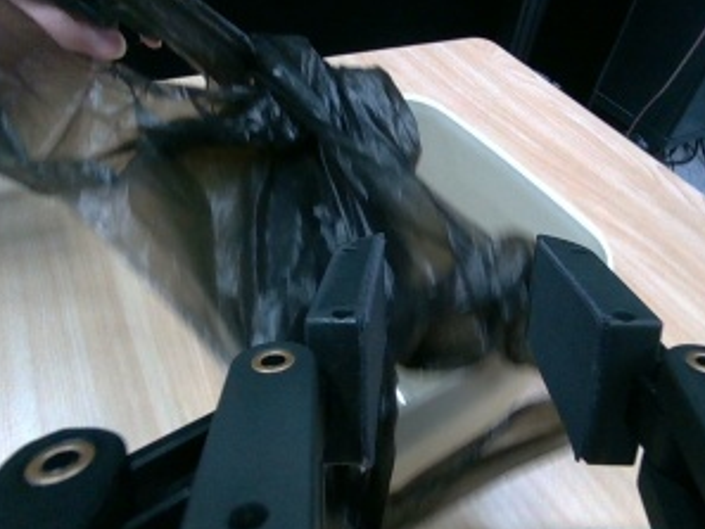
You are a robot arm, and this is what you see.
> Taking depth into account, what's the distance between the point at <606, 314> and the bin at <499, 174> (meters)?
0.197 m or so.
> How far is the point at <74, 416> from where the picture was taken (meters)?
It's roughly 0.301 m from the lens.
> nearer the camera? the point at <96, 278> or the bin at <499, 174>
The bin at <499, 174> is closer.
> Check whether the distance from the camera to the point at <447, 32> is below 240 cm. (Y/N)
Y
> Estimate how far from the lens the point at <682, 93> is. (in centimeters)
140.7 cm from the camera.
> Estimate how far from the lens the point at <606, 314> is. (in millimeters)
71 mm, roughly.
